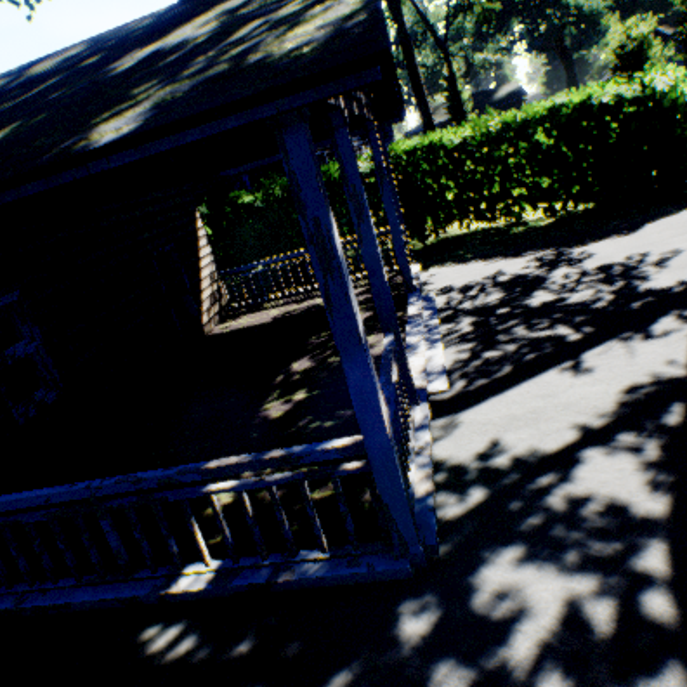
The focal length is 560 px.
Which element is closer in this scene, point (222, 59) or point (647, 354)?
point (222, 59)

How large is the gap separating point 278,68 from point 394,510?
313 cm

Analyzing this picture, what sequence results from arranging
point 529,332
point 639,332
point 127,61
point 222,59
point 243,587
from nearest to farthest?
point 222,59 < point 243,587 < point 127,61 < point 639,332 < point 529,332

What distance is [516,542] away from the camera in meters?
4.52

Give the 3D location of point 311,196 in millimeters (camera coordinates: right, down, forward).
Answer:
(-210, -940, 3483)

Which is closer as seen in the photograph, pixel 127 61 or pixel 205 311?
pixel 127 61

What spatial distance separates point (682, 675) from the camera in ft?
10.8

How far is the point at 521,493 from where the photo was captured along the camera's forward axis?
504 cm

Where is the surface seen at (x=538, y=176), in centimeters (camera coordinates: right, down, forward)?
(494, -431, 1433)

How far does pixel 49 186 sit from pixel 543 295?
828 cm

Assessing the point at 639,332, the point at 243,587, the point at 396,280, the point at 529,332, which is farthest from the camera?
the point at 396,280

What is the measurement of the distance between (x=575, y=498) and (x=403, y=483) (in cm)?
160

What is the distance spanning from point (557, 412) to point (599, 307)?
3091mm

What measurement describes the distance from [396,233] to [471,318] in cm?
250

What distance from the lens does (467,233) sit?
52.0 ft

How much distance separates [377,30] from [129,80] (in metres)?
2.30

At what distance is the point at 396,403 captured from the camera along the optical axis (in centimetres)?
540

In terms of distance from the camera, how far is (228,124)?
9.48ft

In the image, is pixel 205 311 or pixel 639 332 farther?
pixel 205 311

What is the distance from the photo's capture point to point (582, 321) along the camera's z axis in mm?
8196

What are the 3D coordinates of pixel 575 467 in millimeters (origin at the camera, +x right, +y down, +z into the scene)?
(2054, 1092, 5192)

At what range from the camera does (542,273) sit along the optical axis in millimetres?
10854

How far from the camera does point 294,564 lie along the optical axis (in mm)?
4601
